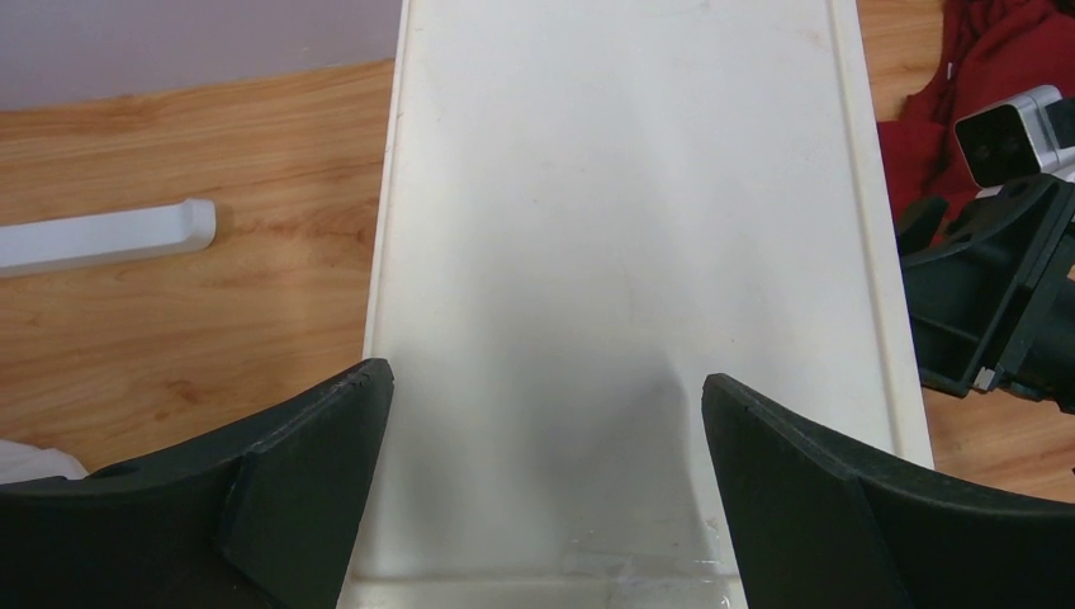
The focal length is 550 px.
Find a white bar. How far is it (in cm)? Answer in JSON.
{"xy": [46, 246], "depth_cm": 36.3}
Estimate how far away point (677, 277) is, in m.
0.176
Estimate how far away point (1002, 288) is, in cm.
23.9
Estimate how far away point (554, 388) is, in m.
0.165
